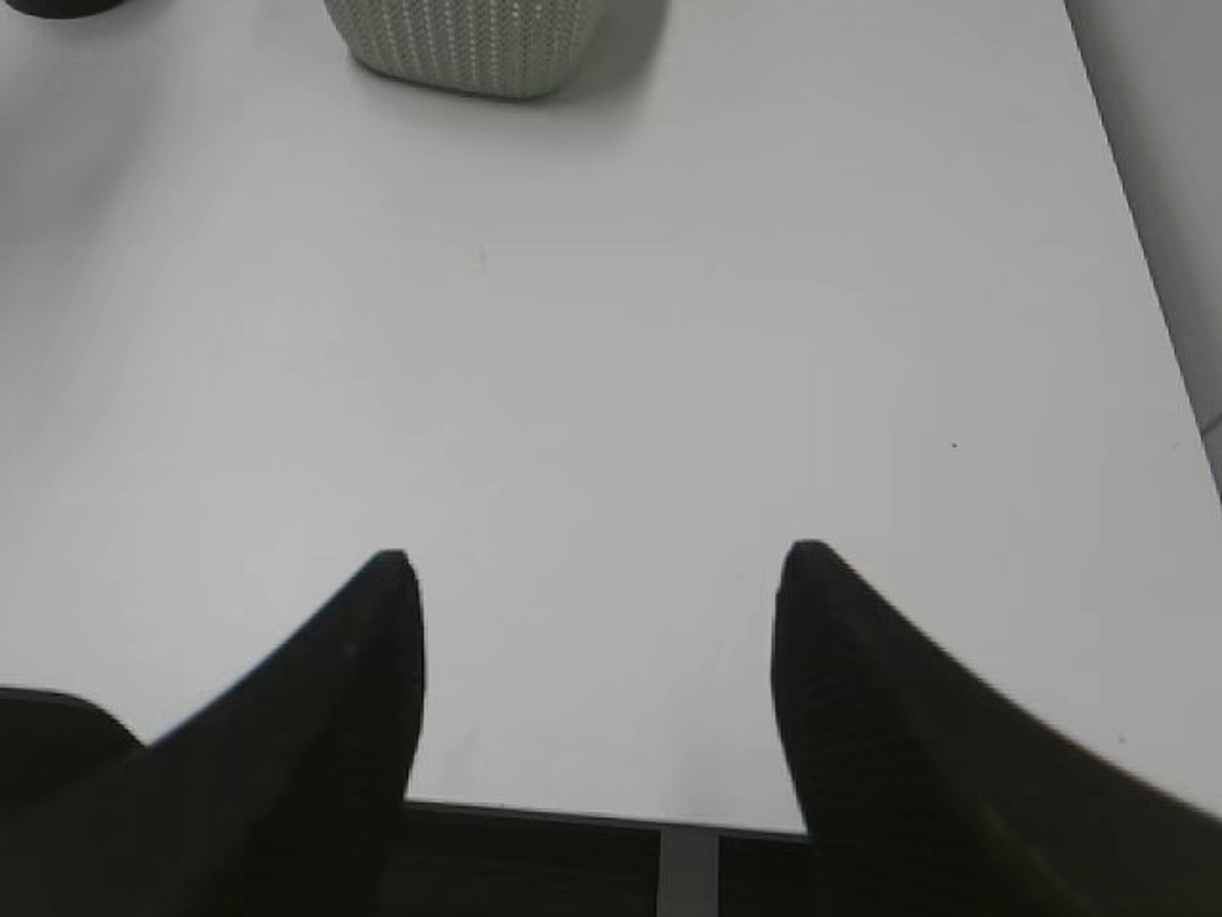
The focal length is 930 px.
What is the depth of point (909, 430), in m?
0.395
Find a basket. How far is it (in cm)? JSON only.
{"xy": [510, 48], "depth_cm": 44.6}
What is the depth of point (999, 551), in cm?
36.9
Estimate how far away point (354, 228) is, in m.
0.425
